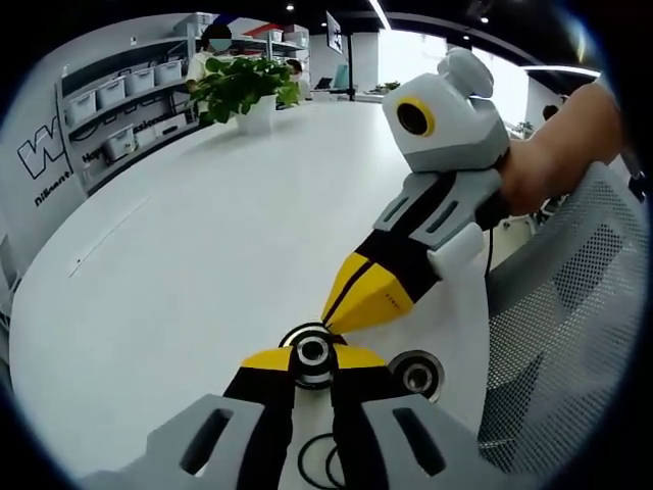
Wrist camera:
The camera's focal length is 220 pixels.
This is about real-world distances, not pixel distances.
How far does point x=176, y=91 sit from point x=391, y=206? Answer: Around 303.7 cm, point to point.
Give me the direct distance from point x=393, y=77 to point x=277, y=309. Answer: Roughly 551.6 cm.
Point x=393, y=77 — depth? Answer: Maybe 361.0 cm.
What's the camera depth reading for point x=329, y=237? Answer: I'd estimate 22.9 cm.
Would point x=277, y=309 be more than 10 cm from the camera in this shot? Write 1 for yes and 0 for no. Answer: 1
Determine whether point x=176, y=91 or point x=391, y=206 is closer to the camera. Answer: It looks like point x=391, y=206 is nearer.
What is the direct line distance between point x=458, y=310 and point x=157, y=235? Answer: Straight line: 37.4 cm.
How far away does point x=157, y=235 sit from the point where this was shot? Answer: 24.5 cm, roughly.
